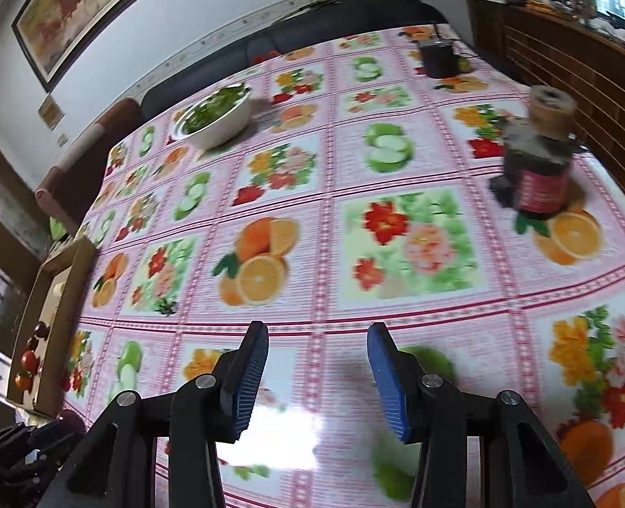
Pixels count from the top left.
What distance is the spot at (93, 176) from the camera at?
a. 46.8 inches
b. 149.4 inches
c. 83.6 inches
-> a. 46.8 inches
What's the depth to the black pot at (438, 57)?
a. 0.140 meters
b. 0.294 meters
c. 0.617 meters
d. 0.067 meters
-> b. 0.294 meters
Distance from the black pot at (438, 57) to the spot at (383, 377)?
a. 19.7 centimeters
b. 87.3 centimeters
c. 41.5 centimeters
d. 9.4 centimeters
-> c. 41.5 centimeters
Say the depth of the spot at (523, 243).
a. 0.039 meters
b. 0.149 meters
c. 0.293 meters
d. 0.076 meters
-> b. 0.149 meters
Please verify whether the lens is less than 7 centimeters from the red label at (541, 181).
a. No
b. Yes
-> a. No
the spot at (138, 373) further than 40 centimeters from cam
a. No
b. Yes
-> a. No
